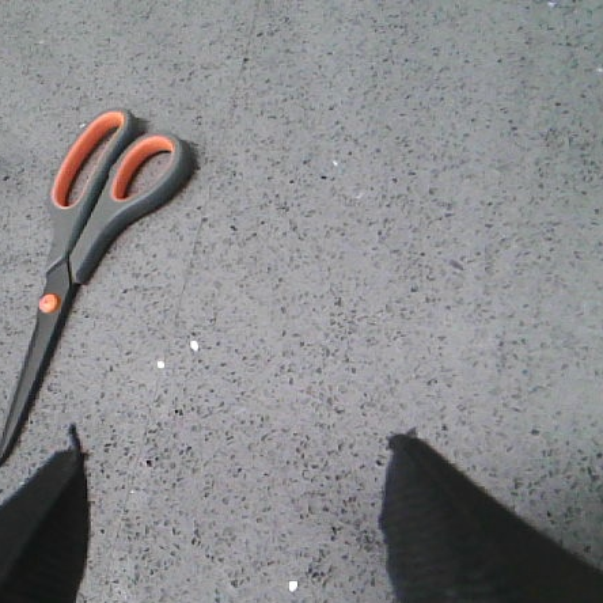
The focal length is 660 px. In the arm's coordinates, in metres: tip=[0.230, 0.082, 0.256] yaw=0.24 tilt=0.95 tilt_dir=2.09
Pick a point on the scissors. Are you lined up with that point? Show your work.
Scissors: pixel (91, 220)
Spot straight below the gripper: (393, 595)
Gap right in the image ≈ -0.124 m
Gap up in the image ≈ 0.185 m
Image right, in the arm's axes = (cos(yaw), sin(yaw)) = (cos(0.24), sin(0.24)) = (0.971, 0.238)
Image up, in the arm's axes = (-sin(yaw), cos(yaw)) = (-0.238, 0.971)
Move = gap right × image right + gap up × image up = -0.124 × (0.971, 0.238) + 0.185 × (-0.238, 0.971) = (-0.164, 0.150) m
New position = tip + move = (0.230, 0.082) + (-0.164, 0.150) = (0.066, 0.232) m
Distance to move = √((-0.164)² + 0.150²) = 0.222 m
Lined up (within 0.02 m)? 0.222 ≥ 0.02, so no
